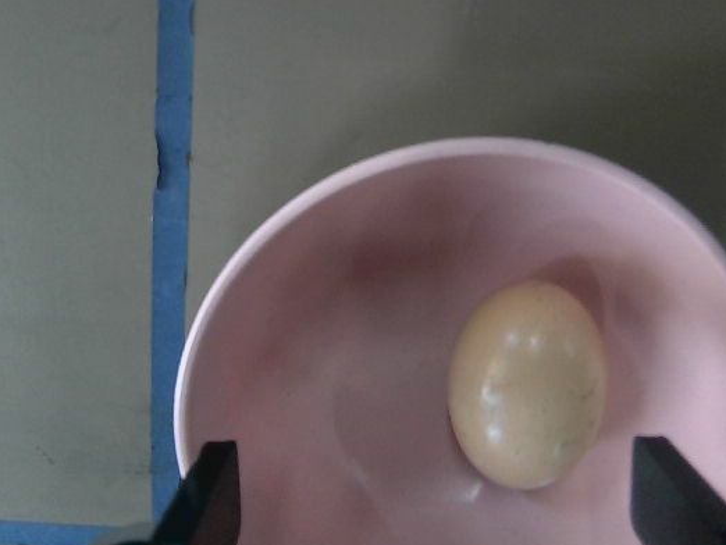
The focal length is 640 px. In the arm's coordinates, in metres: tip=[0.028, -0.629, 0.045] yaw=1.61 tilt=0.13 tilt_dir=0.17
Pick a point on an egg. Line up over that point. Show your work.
Egg: at (526, 373)
Spot straight below the gripper: (418, 380)
Error right in the picture ~ 0.027 m
Error up in the picture ~ 0.016 m
Picture right, in the arm's axes = (cos(yaw), sin(yaw)) = (cos(1.61), sin(1.61)) = (-0.039, 0.999)
Picture up, in the arm's axes = (-sin(yaw), cos(yaw)) = (-0.999, -0.039)
Move = error right * picture right + error up * picture up = 0.027 * (-0.039, 0.999) + 0.016 * (-0.999, -0.039) = (-0.017, 0.026) m
Target = tip + move = (0.028, -0.629) + (-0.017, 0.026) = (0.011, -0.603) m
Length of the move = sqrt((-0.017)**2 + 0.026**2) = 0.031 m
Lined up already (within 0.02 m)? 0.031 >= 0.02, so no
